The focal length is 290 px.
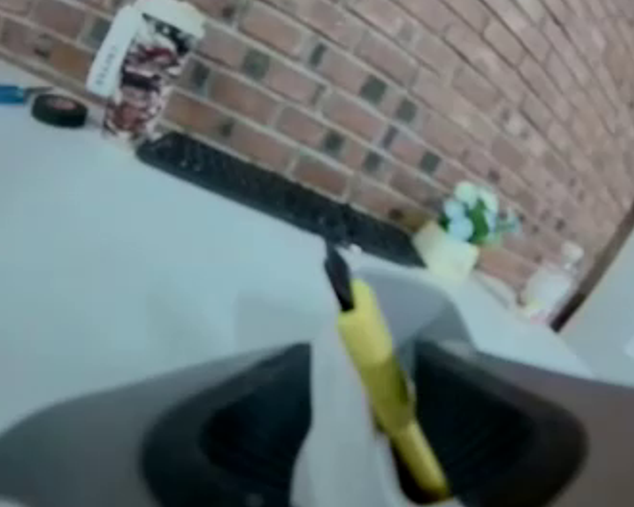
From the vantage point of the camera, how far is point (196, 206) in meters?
0.303

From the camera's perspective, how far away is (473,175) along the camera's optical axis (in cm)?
54.2

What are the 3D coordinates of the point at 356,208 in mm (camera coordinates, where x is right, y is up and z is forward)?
(74, 86, 543)

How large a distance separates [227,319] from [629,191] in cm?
127.8

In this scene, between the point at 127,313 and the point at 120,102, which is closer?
the point at 127,313

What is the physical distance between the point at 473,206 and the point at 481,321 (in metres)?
0.178

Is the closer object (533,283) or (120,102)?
(120,102)

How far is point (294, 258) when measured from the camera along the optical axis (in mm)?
315

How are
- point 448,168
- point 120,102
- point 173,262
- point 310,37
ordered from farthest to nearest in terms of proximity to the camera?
point 448,168 → point 310,37 → point 120,102 → point 173,262

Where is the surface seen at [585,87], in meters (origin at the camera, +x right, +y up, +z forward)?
(0.653, 0.387, 0.448)

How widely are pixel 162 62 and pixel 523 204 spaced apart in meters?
0.782

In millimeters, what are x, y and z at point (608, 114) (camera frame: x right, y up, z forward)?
(798, 355, 493)

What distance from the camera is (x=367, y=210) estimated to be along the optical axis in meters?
0.549

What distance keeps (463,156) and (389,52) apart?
26.1 cm

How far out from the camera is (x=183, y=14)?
0.249m

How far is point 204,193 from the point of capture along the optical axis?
333mm

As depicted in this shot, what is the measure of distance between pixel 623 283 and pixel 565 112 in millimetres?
703

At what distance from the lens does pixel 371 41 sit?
380 millimetres

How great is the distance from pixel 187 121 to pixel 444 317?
1.482ft

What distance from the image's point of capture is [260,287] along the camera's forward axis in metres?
0.251

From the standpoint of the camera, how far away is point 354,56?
0.392 meters

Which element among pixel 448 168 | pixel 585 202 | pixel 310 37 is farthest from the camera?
pixel 585 202
